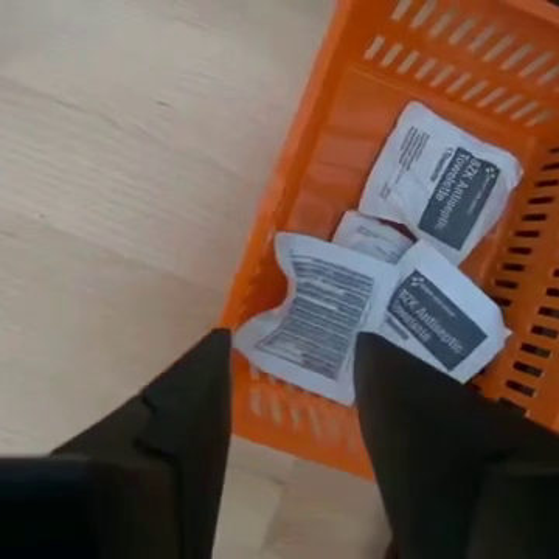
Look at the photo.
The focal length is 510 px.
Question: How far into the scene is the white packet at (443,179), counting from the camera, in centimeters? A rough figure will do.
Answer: approx. 20 cm

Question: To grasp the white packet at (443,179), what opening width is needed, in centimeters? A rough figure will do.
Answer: approx. 5 cm

